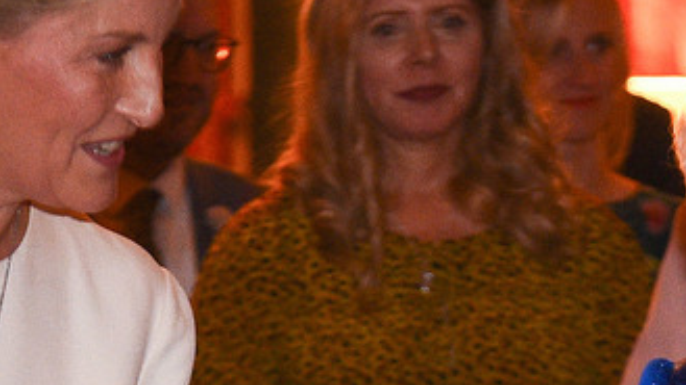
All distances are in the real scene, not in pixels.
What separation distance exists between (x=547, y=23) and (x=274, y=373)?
119cm

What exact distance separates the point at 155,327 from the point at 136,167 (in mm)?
1488

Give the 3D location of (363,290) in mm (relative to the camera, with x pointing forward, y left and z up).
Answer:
(2911, -32, -151)

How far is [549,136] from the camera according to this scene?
3.18 metres

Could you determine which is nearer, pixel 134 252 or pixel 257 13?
pixel 134 252

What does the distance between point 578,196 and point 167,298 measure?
3.60 ft

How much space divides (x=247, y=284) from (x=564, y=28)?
113 centimetres

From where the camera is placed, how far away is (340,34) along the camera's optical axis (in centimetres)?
312

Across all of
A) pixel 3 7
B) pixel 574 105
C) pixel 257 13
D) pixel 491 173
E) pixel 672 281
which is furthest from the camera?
pixel 257 13

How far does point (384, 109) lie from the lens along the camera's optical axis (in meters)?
3.09

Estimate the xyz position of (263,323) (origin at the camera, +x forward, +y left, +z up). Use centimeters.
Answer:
(292, 12, -20)

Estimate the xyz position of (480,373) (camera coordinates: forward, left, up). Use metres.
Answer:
(2.89, -0.21, -0.28)

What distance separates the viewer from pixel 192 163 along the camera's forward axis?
3724mm

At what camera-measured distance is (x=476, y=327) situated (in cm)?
290

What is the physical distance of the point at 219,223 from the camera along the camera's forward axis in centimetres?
367

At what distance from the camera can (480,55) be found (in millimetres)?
3158

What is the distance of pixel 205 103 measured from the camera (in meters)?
3.76

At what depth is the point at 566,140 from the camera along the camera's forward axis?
148 inches

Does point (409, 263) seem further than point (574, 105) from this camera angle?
No

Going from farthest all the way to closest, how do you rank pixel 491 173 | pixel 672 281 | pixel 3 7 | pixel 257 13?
pixel 257 13, pixel 491 173, pixel 672 281, pixel 3 7

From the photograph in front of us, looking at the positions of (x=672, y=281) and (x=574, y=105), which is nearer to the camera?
(x=672, y=281)

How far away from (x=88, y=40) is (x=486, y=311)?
1146 millimetres

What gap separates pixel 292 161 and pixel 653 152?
136 cm
